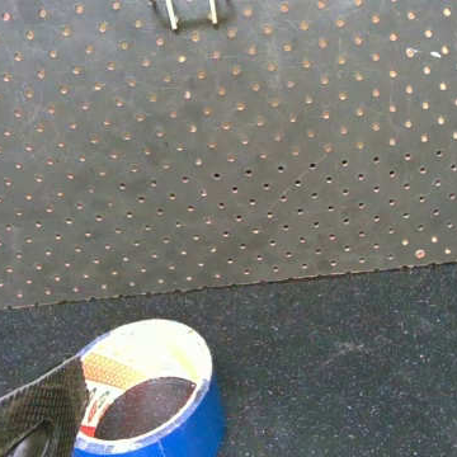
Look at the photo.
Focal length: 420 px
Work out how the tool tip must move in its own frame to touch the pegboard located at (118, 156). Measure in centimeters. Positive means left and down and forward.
12.8, 2.8, 23.9
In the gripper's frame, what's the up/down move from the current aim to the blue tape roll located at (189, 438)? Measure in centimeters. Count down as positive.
12.3
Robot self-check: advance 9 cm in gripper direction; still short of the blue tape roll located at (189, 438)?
No
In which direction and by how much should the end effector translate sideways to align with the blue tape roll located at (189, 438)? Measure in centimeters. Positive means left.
4.6
